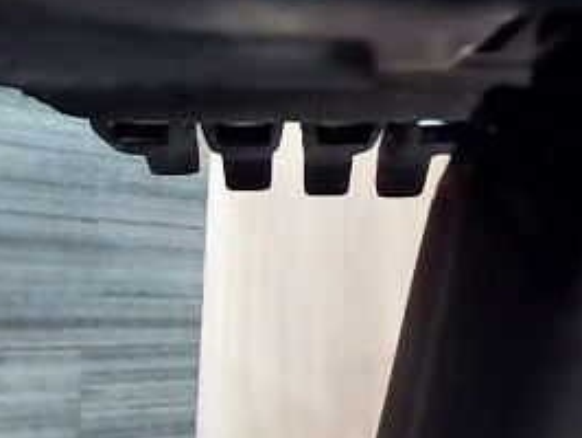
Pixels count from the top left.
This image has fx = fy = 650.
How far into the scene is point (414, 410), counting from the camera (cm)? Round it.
Around 6 cm.
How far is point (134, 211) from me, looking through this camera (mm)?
Around 643 mm.
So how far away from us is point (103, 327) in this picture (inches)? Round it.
Around 24 in.
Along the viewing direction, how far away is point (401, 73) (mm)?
Around 64 mm.
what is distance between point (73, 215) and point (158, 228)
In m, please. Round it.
Around 0.08 m.
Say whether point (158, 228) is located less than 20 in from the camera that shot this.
No.
